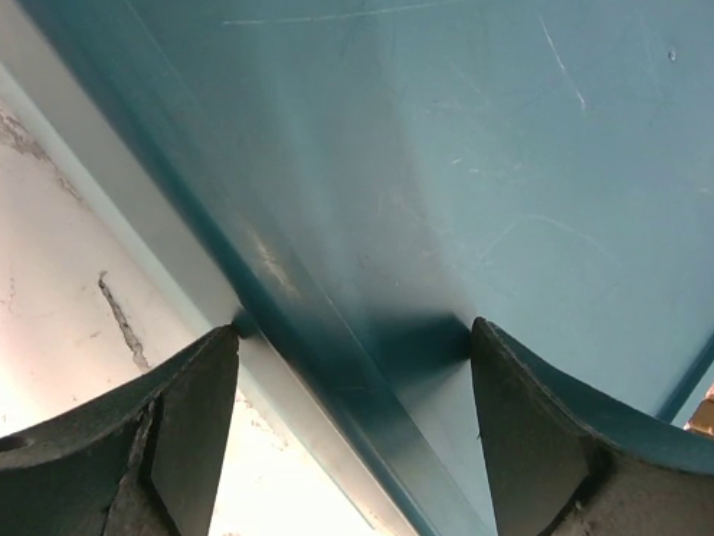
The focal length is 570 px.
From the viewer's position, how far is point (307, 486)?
313mm

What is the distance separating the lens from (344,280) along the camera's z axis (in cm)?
12.9

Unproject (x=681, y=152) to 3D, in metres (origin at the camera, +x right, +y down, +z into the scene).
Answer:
(0.113, -0.040, 0.194)

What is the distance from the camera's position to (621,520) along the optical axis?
6.3cm

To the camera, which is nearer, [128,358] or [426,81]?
[426,81]

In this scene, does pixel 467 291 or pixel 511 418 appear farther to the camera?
pixel 467 291

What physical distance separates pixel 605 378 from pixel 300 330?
112mm

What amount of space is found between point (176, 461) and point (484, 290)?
0.292ft

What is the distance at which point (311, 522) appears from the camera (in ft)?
1.039

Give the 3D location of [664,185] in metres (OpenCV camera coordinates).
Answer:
(0.105, -0.028, 0.190)

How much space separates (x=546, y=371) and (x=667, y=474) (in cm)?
5.3

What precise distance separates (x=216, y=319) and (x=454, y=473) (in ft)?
0.251

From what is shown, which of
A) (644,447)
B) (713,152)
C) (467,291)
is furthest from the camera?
(713,152)

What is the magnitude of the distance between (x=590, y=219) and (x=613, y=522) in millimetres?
123

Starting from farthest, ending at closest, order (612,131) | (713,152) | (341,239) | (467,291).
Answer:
(713,152) → (612,131) → (467,291) → (341,239)

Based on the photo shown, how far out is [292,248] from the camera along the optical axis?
12.1 cm

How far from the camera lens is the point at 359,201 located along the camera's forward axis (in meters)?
0.130

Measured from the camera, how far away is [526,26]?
0.153 meters

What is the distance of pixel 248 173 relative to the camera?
0.380ft

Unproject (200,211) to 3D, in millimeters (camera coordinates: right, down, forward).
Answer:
(-31, -11, 111)

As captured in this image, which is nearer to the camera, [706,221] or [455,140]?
[455,140]

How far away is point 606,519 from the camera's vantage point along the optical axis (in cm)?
6.7

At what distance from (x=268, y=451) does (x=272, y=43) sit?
0.766ft
